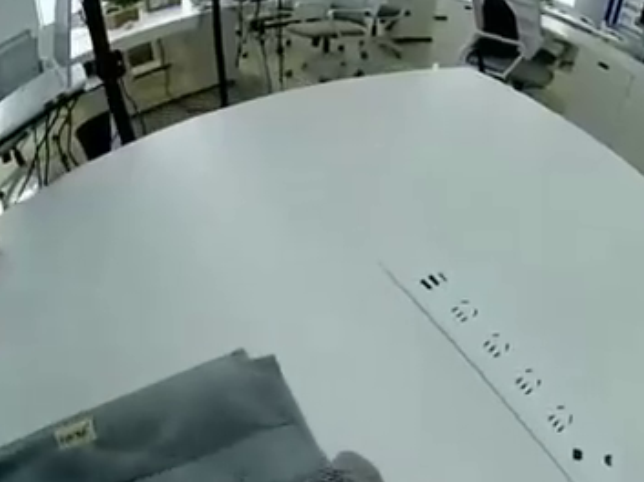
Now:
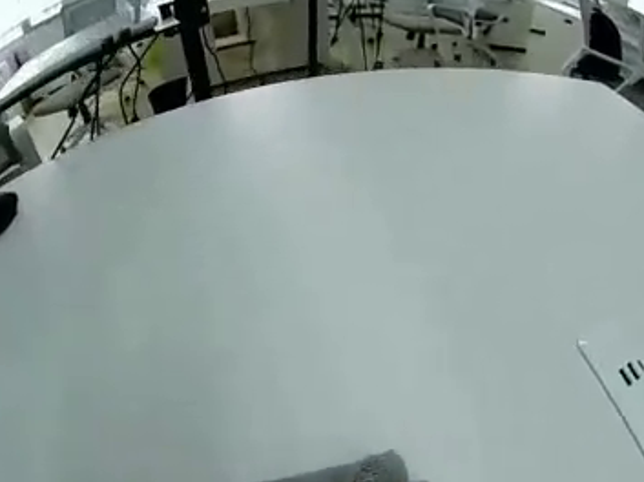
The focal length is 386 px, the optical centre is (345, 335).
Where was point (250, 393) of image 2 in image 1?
[176, 325]
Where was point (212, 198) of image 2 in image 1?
[143, 217]
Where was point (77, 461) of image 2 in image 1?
[74, 388]
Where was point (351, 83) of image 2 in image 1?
[238, 113]
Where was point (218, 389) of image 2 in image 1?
[157, 327]
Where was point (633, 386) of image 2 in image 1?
[437, 290]
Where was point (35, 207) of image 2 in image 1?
[12, 242]
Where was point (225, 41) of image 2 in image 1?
[142, 68]
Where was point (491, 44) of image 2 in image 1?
[396, 38]
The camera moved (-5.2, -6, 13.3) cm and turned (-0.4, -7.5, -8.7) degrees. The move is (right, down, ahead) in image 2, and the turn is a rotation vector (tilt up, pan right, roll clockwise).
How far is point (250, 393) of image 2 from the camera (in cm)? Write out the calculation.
Match in image 1: (176, 325)
Lens distortion: too large to triangulate
Depth by eye ≈ 19.5 cm
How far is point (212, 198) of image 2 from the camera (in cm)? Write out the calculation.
Match in image 1: (143, 217)
Lens distortion: too large to triangulate
Depth by eye ≈ 28.3 cm
